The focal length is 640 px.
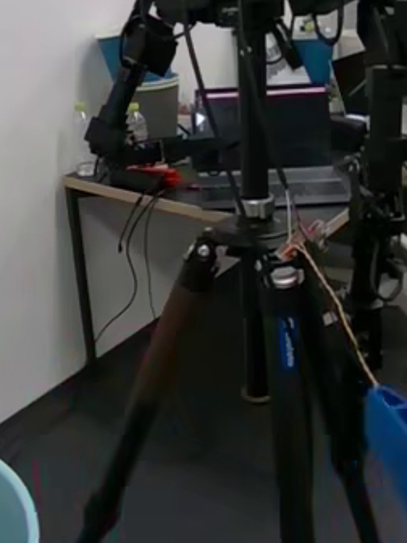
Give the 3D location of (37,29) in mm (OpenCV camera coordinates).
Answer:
(-430, -630, 1586)

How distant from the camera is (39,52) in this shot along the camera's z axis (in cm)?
160.8

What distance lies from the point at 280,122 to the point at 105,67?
1.770ft

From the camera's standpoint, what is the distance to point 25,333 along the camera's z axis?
1.808m

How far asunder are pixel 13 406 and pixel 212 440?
0.583m

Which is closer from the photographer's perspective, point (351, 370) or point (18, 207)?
point (351, 370)

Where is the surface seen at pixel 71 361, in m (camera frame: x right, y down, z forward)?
(-0.416, 0.282, 1.993)

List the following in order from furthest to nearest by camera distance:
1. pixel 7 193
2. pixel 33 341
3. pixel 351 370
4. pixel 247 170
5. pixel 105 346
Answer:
1. pixel 105 346
2. pixel 33 341
3. pixel 7 193
4. pixel 351 370
5. pixel 247 170

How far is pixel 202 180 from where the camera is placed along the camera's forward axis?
1.659 metres

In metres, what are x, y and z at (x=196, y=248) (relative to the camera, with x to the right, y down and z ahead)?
(-0.009, -0.028, 0.752)

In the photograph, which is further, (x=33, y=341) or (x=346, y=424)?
(x=33, y=341)

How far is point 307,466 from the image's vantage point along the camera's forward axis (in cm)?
76.1

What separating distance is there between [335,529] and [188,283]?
0.979 metres

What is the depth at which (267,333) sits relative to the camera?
0.712 metres

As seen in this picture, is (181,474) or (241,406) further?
(241,406)

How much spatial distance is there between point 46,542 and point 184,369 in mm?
746

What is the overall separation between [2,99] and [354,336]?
121.0cm

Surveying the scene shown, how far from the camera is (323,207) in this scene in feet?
4.895

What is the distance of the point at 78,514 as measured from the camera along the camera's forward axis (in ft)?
5.084

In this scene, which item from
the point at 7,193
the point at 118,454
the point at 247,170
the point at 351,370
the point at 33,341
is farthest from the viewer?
the point at 33,341

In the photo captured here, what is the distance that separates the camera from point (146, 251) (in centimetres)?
213.4

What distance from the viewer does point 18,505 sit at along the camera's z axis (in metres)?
0.295

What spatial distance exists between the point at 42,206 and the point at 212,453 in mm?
816
